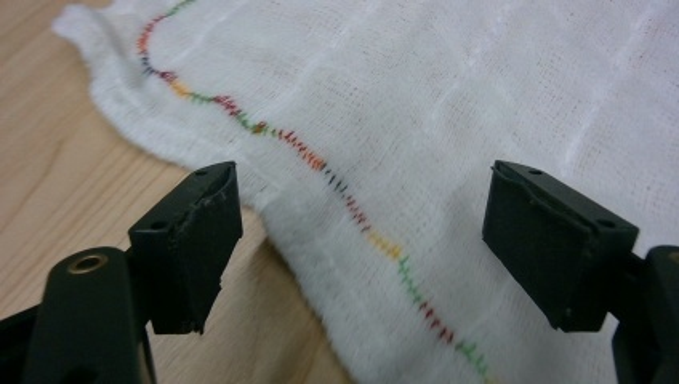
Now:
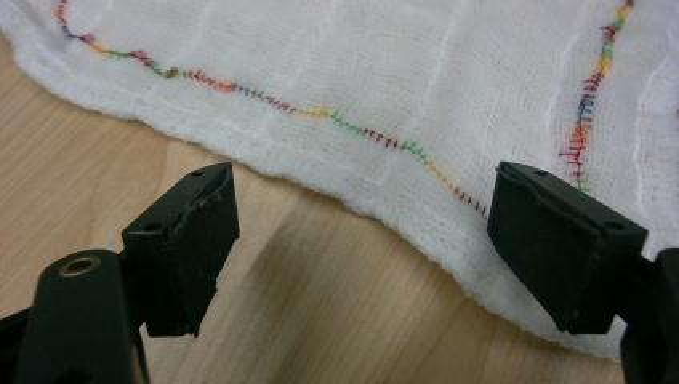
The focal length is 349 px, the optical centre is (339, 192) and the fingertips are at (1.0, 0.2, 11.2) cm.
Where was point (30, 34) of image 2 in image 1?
[111, 65]
